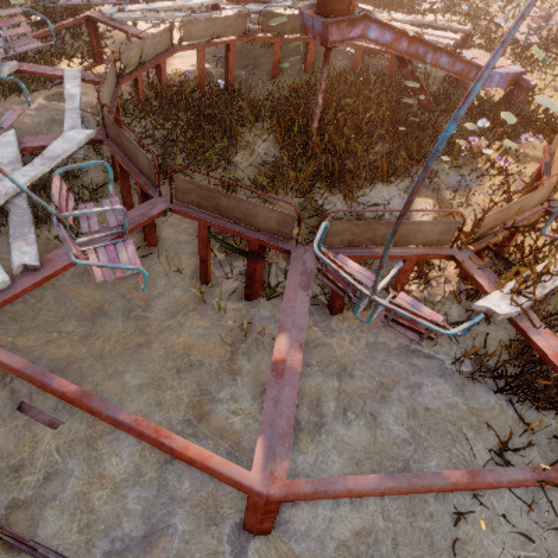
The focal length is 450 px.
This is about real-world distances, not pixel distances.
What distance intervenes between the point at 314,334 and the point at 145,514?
2.74 m

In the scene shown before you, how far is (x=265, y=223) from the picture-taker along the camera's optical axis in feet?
16.1

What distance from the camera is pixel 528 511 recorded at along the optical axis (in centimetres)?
389

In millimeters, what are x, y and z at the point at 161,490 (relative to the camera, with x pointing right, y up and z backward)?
(-1064, -1902, -3817)

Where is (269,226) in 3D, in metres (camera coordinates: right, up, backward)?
(-0.11, 0.56, -4.91)

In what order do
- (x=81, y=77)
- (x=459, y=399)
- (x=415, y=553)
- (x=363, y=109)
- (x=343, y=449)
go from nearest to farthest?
(x=415, y=553) < (x=343, y=449) < (x=459, y=399) < (x=81, y=77) < (x=363, y=109)

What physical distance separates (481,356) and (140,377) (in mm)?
3648

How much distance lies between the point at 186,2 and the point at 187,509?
10.9 m

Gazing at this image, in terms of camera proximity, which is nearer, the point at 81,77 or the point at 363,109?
the point at 81,77

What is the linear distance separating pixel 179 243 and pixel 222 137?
2.52m

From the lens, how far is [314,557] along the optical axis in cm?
360

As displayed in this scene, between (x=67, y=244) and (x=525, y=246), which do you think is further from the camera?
(x=525, y=246)

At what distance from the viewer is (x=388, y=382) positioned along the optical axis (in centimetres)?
471

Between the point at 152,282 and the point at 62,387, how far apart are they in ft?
8.98

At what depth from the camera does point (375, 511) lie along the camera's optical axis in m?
3.90

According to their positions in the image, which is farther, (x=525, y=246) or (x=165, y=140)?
(x=165, y=140)

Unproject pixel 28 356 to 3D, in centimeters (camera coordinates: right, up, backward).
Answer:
(-277, -86, -470)

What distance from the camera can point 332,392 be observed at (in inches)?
182

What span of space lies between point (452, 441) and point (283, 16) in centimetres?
873

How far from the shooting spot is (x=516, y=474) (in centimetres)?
338

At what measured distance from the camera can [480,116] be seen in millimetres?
9538

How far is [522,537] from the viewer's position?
383cm

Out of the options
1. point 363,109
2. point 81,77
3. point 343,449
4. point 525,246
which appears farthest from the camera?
point 363,109
